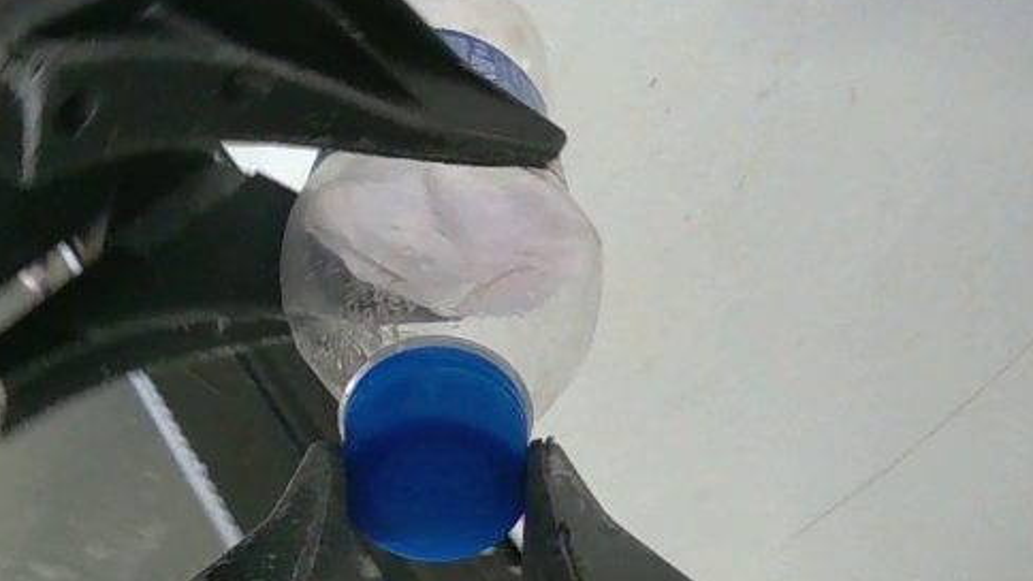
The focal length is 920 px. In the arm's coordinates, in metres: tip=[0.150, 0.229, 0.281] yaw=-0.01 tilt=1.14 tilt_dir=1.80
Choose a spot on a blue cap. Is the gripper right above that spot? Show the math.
Blue cap: at (438, 404)
Going straight down, the gripper lands at: (444, 457)
Gap right in the picture ~ 0.006 m
Gap up in the picture ~ 0.006 m
Picture right, in the arm's axes = (cos(yaw), sin(yaw)) = (cos(-0.01), sin(-0.01)) = (1.000, -0.010)
Picture up, in the arm's axes = (-sin(yaw), cos(yaw)) = (0.010, 1.000)
Move = gap right * picture right + gap up * picture up = 0.006 * (1.000, -0.010) + 0.006 * (0.010, 1.000) = (0.006, 0.006) m
New position = tip + move = (0.150, 0.229) + (0.006, 0.006) = (0.156, 0.235) m
Length of the move = sqrt(0.006**2 + 0.006**2) = 0.008 m
Lined up (within 0.02 m)? 0.008 < 0.02, so yes
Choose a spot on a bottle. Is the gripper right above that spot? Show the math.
Bottle: at (438, 265)
Going straight down, the gripper lands at: (444, 457)
Gap right in the picture ~ -0.010 m
Gap up in the picture ~ 0.038 m
Picture right, in the arm's axes = (cos(yaw), sin(yaw)) = (cos(-0.01), sin(-0.01)) = (1.000, -0.010)
Picture up, in the arm's axes = (-sin(yaw), cos(yaw)) = (0.010, 1.000)
Move = gap right * picture right + gap up * picture up = -0.010 * (1.000, -0.010) + 0.038 * (0.010, 1.000) = (-0.010, 0.038) m
New position = tip + move = (0.150, 0.229) + (-0.010, 0.038) = (0.140, 0.267) m
Length of the move = sqrt((-0.010)**2 + 0.038**2) = 0.039 m
Lined up (within 0.02 m)? 0.039 >= 0.02, so no
